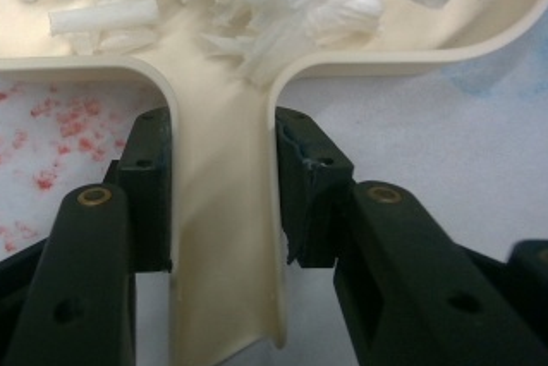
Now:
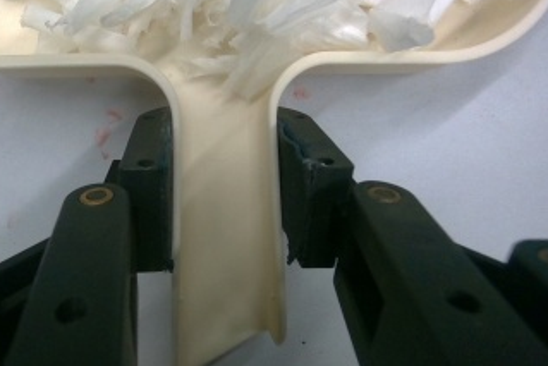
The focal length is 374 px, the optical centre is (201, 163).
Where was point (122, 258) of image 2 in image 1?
on the gripper
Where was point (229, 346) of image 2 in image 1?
moved
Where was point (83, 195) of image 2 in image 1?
on the gripper
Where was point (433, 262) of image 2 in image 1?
on the gripper
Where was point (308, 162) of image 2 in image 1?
on the gripper
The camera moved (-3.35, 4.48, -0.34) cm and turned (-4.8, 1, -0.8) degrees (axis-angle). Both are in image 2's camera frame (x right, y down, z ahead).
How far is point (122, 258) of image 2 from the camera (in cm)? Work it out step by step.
Match in image 1: it moves with the camera, so can't triangulate
Depth by eye ≈ 5.3 cm
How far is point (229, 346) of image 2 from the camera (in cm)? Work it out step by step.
Match in image 1: it moved, so can't triangulate
Depth by eye ≈ 9.7 cm
